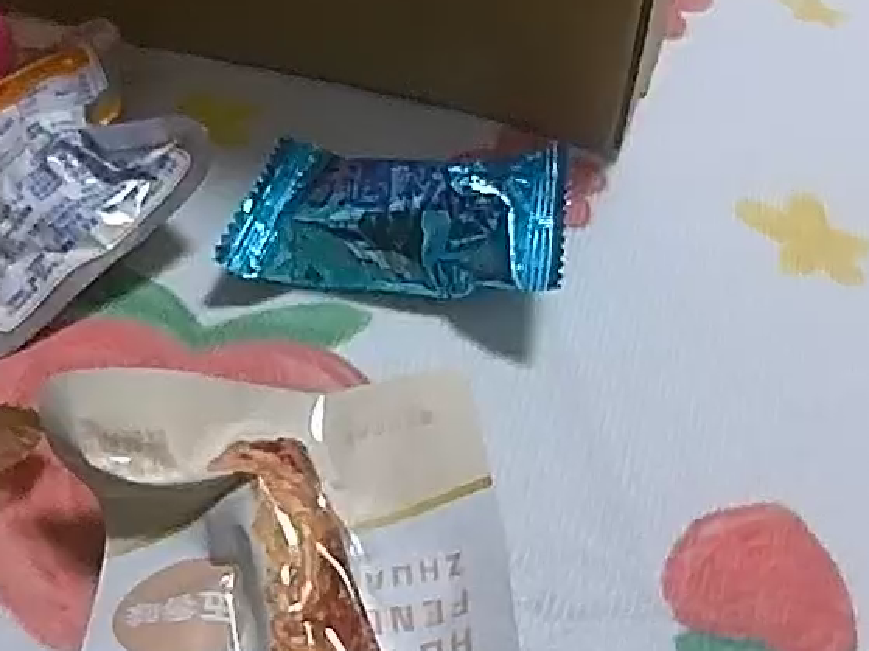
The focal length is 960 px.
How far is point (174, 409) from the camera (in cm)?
14.4
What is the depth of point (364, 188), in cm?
17.5
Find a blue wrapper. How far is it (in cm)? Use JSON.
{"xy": [457, 227], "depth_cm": 17.0}
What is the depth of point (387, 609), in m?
0.127
